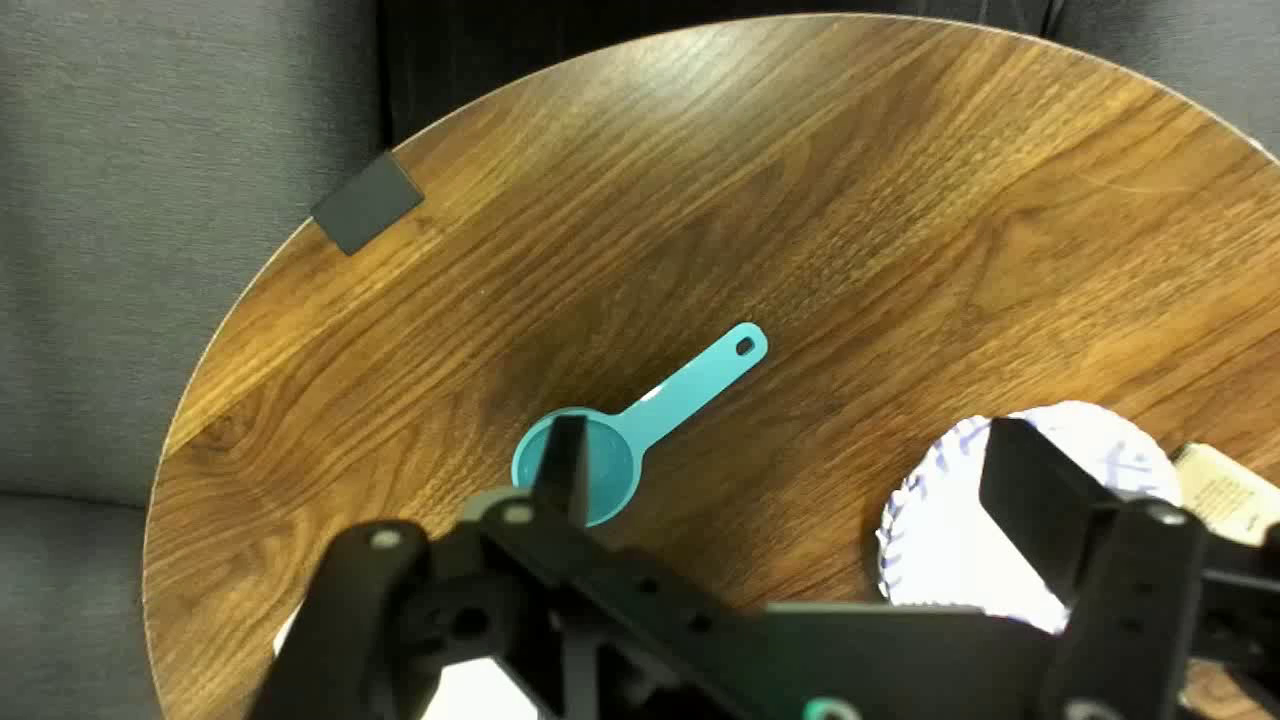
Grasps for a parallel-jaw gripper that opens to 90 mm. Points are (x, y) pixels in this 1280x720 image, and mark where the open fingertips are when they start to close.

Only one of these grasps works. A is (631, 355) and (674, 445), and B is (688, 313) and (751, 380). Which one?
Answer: A

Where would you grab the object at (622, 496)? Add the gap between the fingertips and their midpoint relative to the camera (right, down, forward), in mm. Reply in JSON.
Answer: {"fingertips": [[627, 365], [694, 426]], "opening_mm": 48, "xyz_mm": [9, 17, 375]}

